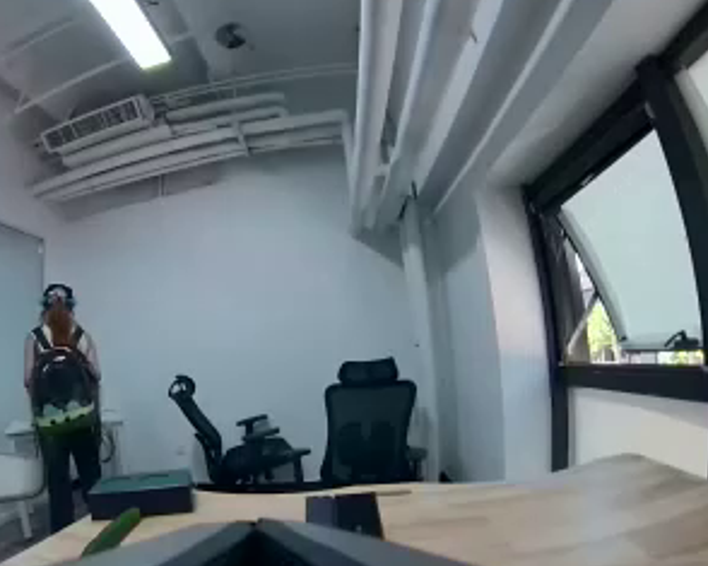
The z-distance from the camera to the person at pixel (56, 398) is 1.24m.
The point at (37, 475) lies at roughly 0.12m from the camera.
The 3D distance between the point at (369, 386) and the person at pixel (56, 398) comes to 1.60m.
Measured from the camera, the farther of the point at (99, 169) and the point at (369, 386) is the point at (99, 169).
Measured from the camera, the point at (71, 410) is 1.26m away.
